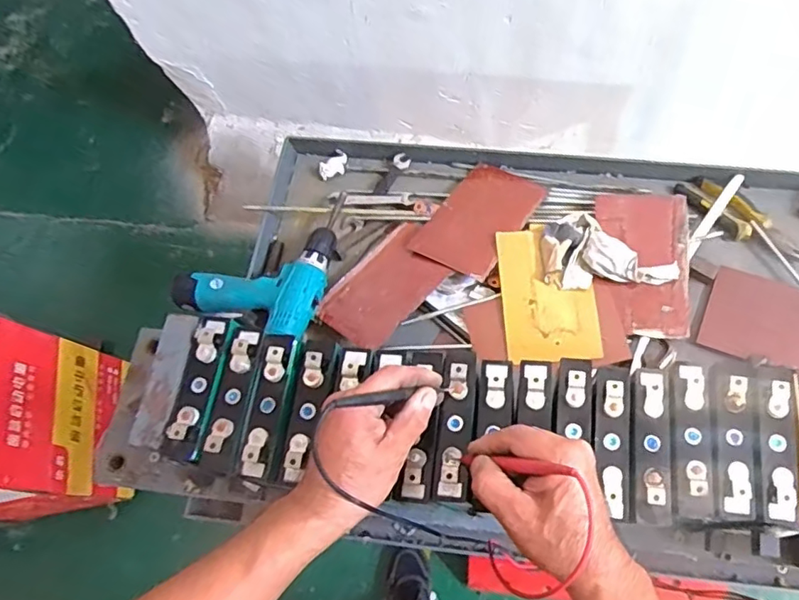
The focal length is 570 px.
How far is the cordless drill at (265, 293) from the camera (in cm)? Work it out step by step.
Opposite edges: (172, 298), (336, 240)
Real size ≈ 25.7 cm
Size in the image = sqrt((336 - 172)^2 + (298 - 240)^2) = 174 px
Distance from the camera = focal length * real size / size in the image = 570 * 25.7 / 174 = 84.2 cm
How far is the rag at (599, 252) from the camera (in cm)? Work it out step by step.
Opposite edges: (543, 269), (677, 262)
Real size ≈ 19.2 cm
Size in the image = sqrt((677 - 543)^2 + (269 - 262)^2) = 134 px
Distance from the camera = focal length * real size / size in the image = 570 * 19.2 / 134 = 81.7 cm
